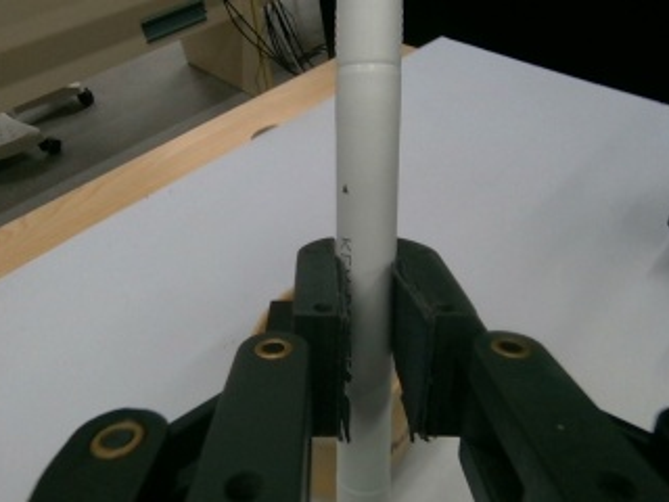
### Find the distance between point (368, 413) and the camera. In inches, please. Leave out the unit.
4

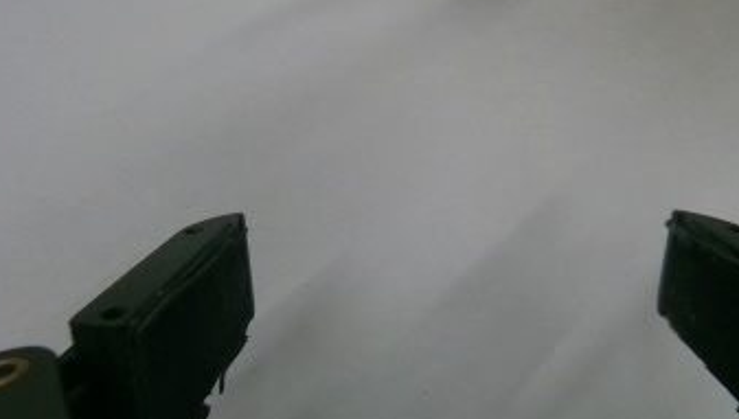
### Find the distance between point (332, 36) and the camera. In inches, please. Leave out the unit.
6

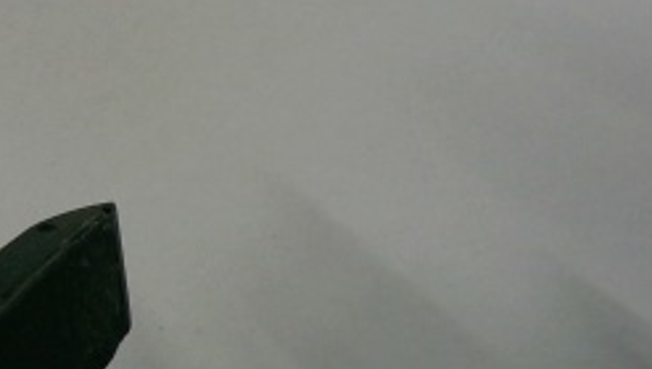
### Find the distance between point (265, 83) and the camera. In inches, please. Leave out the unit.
6

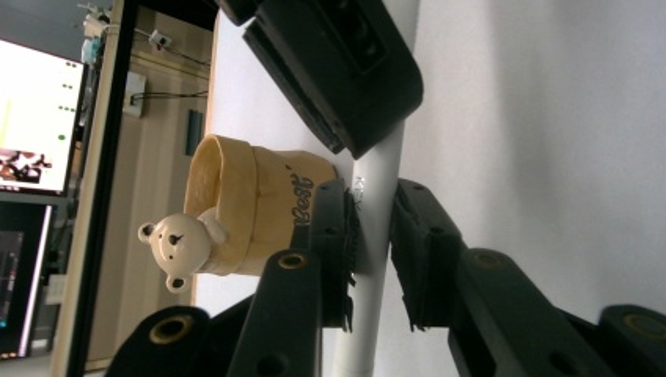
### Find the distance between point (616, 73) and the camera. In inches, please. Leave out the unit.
4

